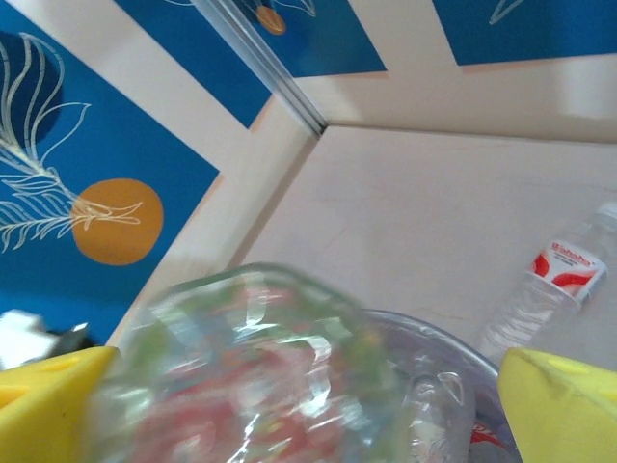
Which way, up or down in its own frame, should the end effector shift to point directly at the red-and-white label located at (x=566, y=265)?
Go down.
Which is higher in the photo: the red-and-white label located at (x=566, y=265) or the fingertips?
In the photo, the red-and-white label located at (x=566, y=265) appears higher than the fingertips.
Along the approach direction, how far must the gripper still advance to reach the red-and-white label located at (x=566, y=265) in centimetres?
The red-and-white label located at (x=566, y=265): 26.6 cm.
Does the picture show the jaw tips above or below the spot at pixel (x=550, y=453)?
The jaw tips appear above the spot at pixel (x=550, y=453) in the picture.
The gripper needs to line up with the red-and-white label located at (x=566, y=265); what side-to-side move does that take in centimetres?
26.6 cm to the right, roughly.
